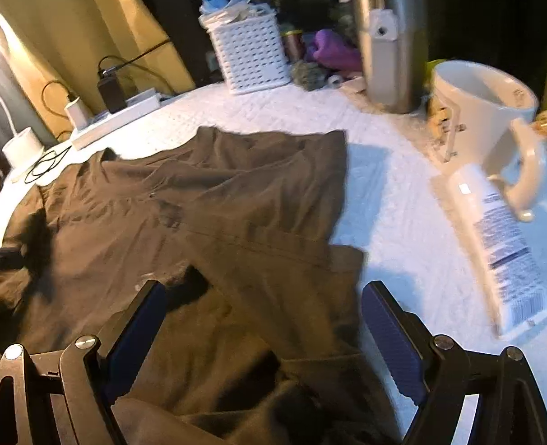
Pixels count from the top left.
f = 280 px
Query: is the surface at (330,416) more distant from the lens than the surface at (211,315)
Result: No.
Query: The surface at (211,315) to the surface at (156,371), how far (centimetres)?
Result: ~5.2 centimetres.
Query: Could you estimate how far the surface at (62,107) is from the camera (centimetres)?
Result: ~40.3 centimetres.
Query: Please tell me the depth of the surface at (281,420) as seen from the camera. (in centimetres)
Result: ~10.3 centimetres.
